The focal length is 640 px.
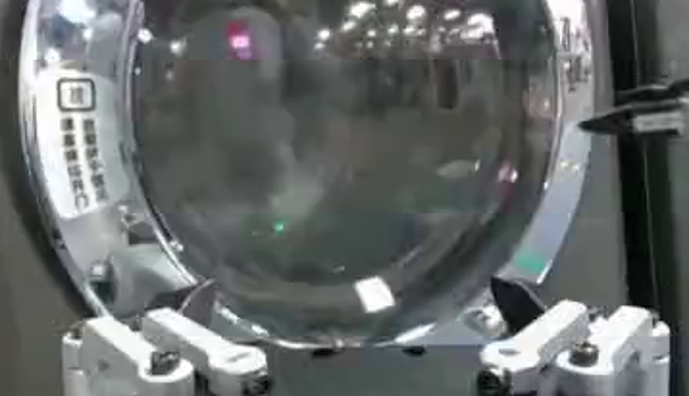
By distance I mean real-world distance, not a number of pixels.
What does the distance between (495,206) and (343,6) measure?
0.796 feet

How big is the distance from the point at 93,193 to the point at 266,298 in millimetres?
187

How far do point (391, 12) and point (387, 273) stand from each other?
25.1cm

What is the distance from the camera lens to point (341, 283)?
0.61m

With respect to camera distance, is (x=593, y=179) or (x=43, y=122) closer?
(x=43, y=122)

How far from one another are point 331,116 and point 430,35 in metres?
0.12

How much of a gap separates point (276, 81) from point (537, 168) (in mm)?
263

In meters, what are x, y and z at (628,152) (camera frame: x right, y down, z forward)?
(0.314, -0.051, 0.709)

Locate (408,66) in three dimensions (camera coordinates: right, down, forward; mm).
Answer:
(62, -128, 607)

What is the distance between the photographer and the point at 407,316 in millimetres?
595

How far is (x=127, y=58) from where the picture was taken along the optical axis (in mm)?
476

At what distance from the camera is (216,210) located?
0.59m

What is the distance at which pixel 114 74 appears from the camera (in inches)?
18.60

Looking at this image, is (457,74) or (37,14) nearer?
(37,14)

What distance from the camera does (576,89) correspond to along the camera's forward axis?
0.61m

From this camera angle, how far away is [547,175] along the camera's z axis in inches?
23.94

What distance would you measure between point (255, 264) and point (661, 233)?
44.7 cm

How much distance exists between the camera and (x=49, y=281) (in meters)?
0.48

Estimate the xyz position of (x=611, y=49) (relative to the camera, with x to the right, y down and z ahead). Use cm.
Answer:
(29.5, -16.5, 69.6)

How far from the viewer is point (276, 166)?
606mm

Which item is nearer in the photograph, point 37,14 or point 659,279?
point 37,14
